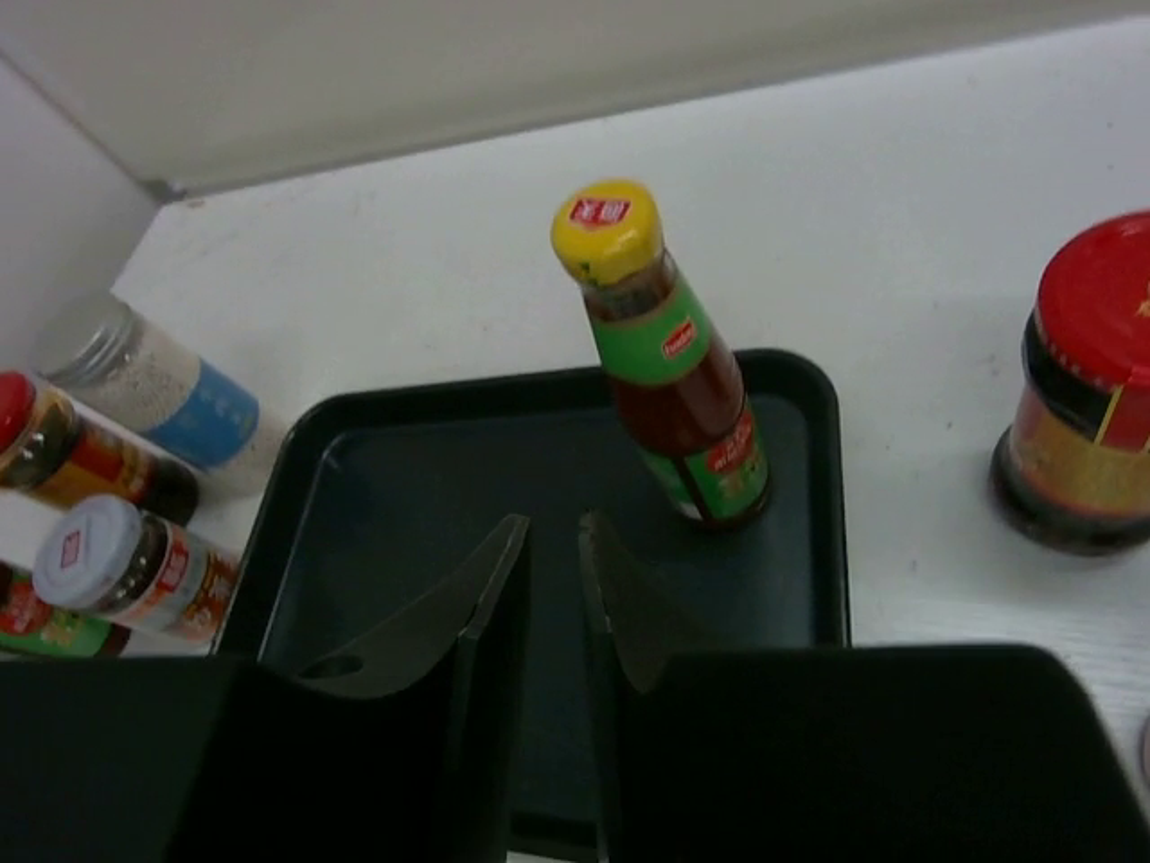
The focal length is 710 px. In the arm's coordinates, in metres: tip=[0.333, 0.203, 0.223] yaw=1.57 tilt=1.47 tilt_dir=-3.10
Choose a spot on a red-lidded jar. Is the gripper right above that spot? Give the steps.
Red-lidded jar: pixel (1071, 459)
Going straight down, the gripper lands at: (738, 722)
Error right in the image ~ 0.135 m
Error up in the image ~ 0.055 m
Image right, in the arm's axes = (cos(yaw), sin(yaw)) = (cos(1.57), sin(1.57)) = (0.001, 1.000)
Image up, in the arm's axes = (-sin(yaw), cos(yaw)) = (-1.000, 0.001)
Move = error right * image right + error up * image up = 0.135 * (0.001, 1.000) + 0.055 * (-1.000, 0.001) = (-0.055, 0.135) m
Target = tip + move = (0.333, 0.203) + (-0.055, 0.135) = (0.278, 0.338) m
Distance to move = sqrt((-0.055)**2 + 0.135**2) = 0.146 m
Lined up (within 0.02 m)? 0.146 >= 0.02, so no
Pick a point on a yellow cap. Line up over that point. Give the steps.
Yellow cap: pixel (604, 229)
Going straight down, the gripper lands at: (738, 722)
Error right in the image ~ 0.012 m, ignoring height (the point only appears left of the landing spot because of the viewpoint)
Error up in the image ~ 0.097 m
Image right, in the arm's axes = (cos(yaw), sin(yaw)) = (cos(1.57), sin(1.57)) = (0.001, 1.000)
Image up, in the arm's axes = (-sin(yaw), cos(yaw)) = (-1.000, 0.001)
Move = error right * image right + error up * image up = 0.012 * (0.001, 1.000) + 0.097 * (-1.000, 0.001) = (-0.097, 0.012) m
Target = tip + move = (0.333, 0.203) + (-0.097, 0.012) = (0.236, 0.215) m
Distance to move = sqrt((-0.097)**2 + 0.012**2) = 0.098 m
Lined up to begin with (within 0.02 m)? 0.098 >= 0.02, so no
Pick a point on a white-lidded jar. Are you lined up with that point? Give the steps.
White-lidded jar: pixel (105, 355)
Going straight down, the gripper lands at: (738, 722)
Error right in the image ~ -0.280 m
Error up in the image ~ 0.178 m
Image right, in the arm's axes = (cos(yaw), sin(yaw)) = (cos(1.57), sin(1.57)) = (0.001, 1.000)
Image up, in the arm's axes = (-sin(yaw), cos(yaw)) = (-1.000, 0.001)
Move = error right * image right + error up * image up = -0.280 * (0.001, 1.000) + 0.178 * (-1.000, 0.001) = (-0.178, -0.280) m
Target = tip + move = (0.333, 0.203) + (-0.178, -0.280) = (0.155, -0.077) m
Distance to move = sqrt((-0.178)**2 + (-0.280)**2) = 0.332 m
Lined up (within 0.02 m)? 0.332 >= 0.02, so no
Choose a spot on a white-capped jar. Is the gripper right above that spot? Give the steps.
White-capped jar: pixel (117, 565)
Going straight down, the gripper lands at: (738, 722)
Error right in the image ~ -0.293 m
Error up in the image ~ 0.083 m
Image right, in the arm's axes = (cos(yaw), sin(yaw)) = (cos(1.57), sin(1.57)) = (0.001, 1.000)
Image up, in the arm's axes = (-sin(yaw), cos(yaw)) = (-1.000, 0.001)
Move = error right * image right + error up * image up = -0.293 * (0.001, 1.000) + 0.083 * (-1.000, 0.001) = (-0.083, -0.293) m
Target = tip + move = (0.333, 0.203) + (-0.083, -0.293) = (0.250, -0.090) m
Distance to move = sqrt((-0.083)**2 + (-0.293)**2) = 0.305 m
Lined up (within 0.02 m)? 0.305 >= 0.02, so no
